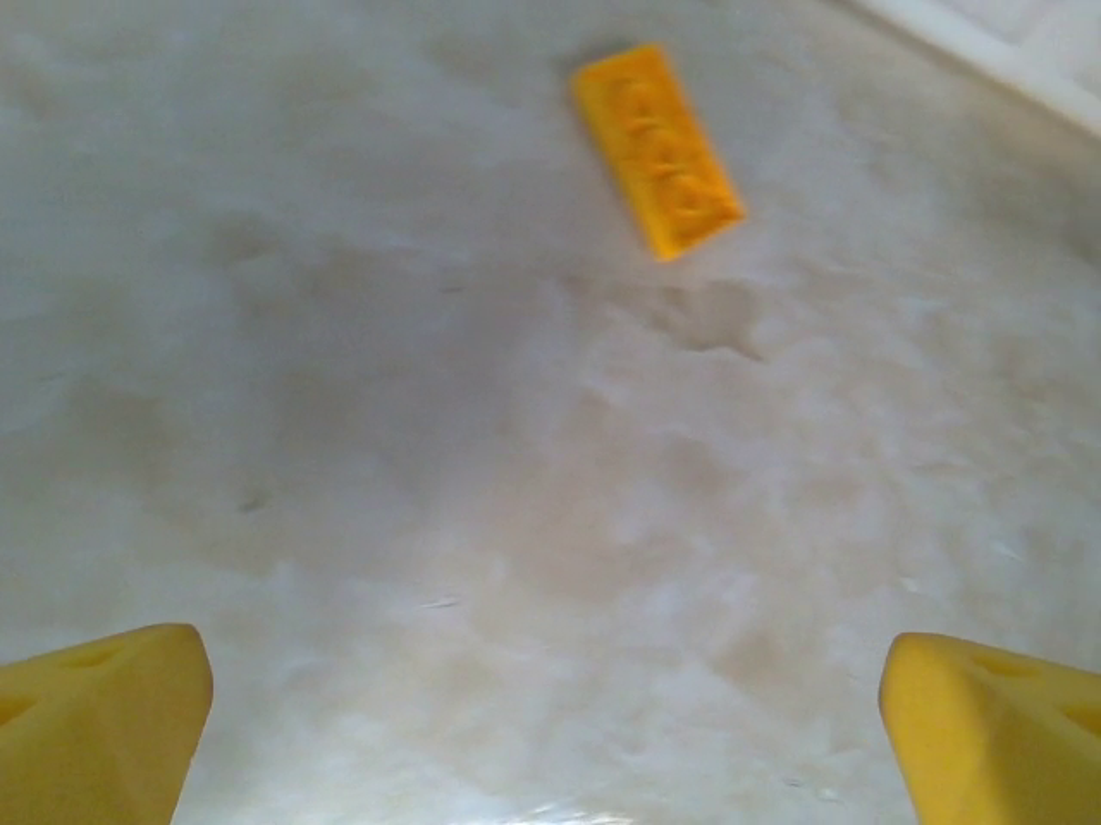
<question>What's the real length of the yellow lego at (651, 138), longest dimension? [centimetres] Roughly is fine. Reply in plain English.</question>
<answer>The overall length of the yellow lego at (651, 138) works out to 6cm.</answer>
<question>Quick one: depth of the yellow lego at (651, 138)? [centimetres] Roughly is fine. Reply in plain English.</question>
<answer>The z-distance from the camera to the yellow lego at (651, 138) is 21cm.</answer>
